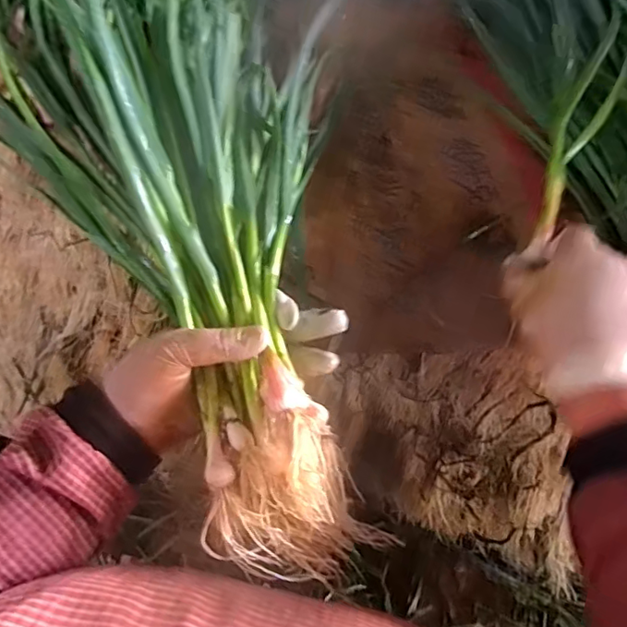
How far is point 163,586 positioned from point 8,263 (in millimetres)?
434

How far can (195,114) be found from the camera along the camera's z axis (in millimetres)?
405

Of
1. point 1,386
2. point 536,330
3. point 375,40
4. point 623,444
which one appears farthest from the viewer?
point 1,386

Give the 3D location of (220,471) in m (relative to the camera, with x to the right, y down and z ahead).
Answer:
(-0.055, 0.092, 0.323)

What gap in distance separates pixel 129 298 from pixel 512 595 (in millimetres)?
679

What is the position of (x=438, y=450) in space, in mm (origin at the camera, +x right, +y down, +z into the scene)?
(141, 156, 647)

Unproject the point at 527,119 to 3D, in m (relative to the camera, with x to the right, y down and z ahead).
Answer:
(0.203, -0.185, 0.550)

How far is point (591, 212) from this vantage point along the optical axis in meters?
0.50

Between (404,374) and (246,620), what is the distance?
36.5 centimetres

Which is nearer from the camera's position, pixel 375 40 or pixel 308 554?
pixel 308 554

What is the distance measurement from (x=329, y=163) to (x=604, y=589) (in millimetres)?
396

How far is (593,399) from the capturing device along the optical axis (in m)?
0.35

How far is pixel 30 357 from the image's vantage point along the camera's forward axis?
68.7cm

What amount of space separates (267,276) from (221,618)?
0.20 metres

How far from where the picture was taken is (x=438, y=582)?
2.708 feet

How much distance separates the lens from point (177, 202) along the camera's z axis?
361 millimetres

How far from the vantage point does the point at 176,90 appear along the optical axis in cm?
40.4

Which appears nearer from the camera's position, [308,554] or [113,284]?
[308,554]

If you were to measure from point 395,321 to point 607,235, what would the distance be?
0.632 feet

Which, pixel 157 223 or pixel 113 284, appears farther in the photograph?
pixel 113 284

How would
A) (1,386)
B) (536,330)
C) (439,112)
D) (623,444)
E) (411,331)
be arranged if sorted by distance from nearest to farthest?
(623,444) → (536,330) → (411,331) → (439,112) → (1,386)

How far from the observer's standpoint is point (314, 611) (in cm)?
30.4

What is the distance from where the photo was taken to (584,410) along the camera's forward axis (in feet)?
1.15
